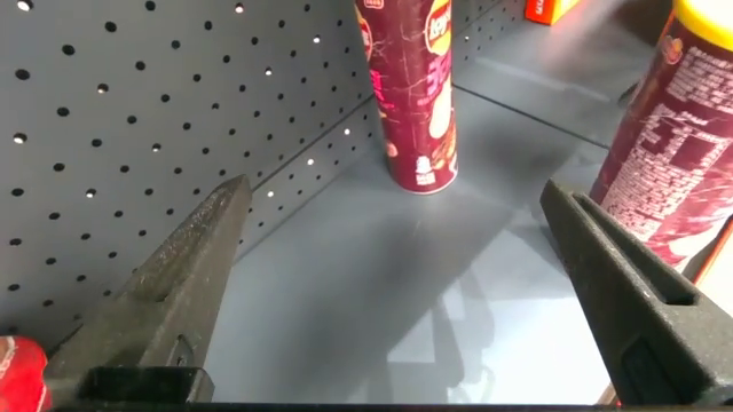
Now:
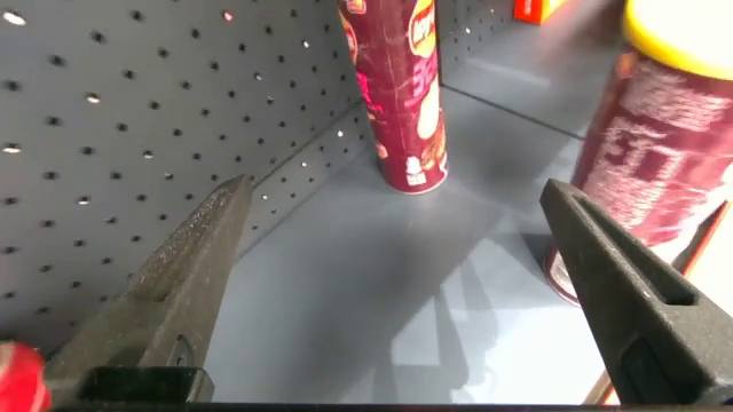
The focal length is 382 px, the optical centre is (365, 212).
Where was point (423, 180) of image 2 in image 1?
[432, 180]
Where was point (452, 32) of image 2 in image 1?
[463, 31]
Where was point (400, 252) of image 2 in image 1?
[408, 252]
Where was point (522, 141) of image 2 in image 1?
[533, 142]
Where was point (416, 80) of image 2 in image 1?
[430, 78]
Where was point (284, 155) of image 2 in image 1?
[292, 151]
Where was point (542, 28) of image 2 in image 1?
[553, 28]
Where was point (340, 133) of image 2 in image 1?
[347, 130]
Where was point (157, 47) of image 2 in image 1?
[170, 38]
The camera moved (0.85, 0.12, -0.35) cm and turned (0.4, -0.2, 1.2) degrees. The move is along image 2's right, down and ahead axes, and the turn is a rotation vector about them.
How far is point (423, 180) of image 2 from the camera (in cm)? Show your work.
Match in image 1: (432, 180)
Lens distortion: small
Corrected for the turn = (432, 180) rotated by (-0.4, 0.2, -1.2) degrees = (433, 181)
Parallax in x = 433 − 423 = 10 px
Pixels from centre = 433 − 365 = 68 px
Depth = (focal length × move right − pixels from centre × move ahead) / parallax = (382 × 0.85 − 68 × (-0.35)) / 10 = (324.7 − (-23.8)) / 10 = 348.5 / 10 = 34.9 cm
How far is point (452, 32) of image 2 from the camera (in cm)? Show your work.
Match in image 1: (463, 31)
Lens distortion: small
Corrected for the turn = (463, 31) rotated by (-0.4, 0.2, -1.2) degrees = (460, 32)
Parallax in x = 460 − 452 = 8 px, too small to triangulate
Depth ≈ 42.9 cm
